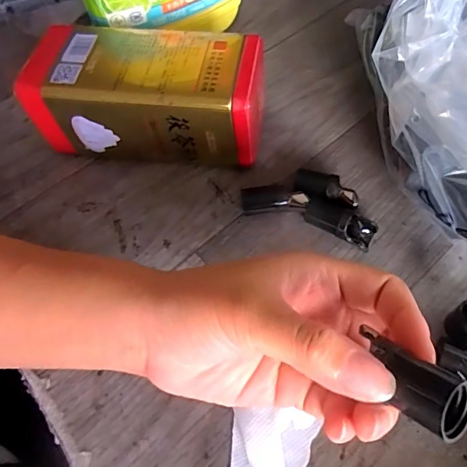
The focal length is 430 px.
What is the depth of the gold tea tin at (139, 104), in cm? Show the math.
Opposite edges: (12, 88), (264, 101)
True span ≈ 20.3 cm
Span in the image = √((264 - 12)² + (101 - 88)²) = 252 px
Depth = focal length · true span / span in the image = 430 · 20.3 / 252 = 34.6 cm
